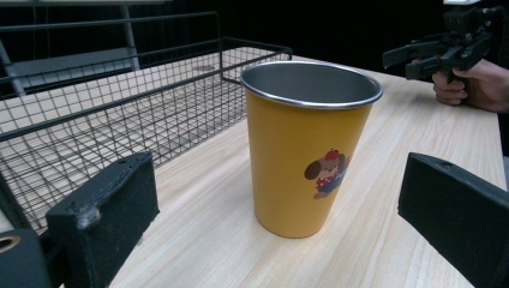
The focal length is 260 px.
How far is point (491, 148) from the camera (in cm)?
31.6
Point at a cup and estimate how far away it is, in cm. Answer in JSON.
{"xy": [304, 149], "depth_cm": 14.3}
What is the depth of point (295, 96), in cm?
20.5
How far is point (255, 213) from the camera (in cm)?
21.2
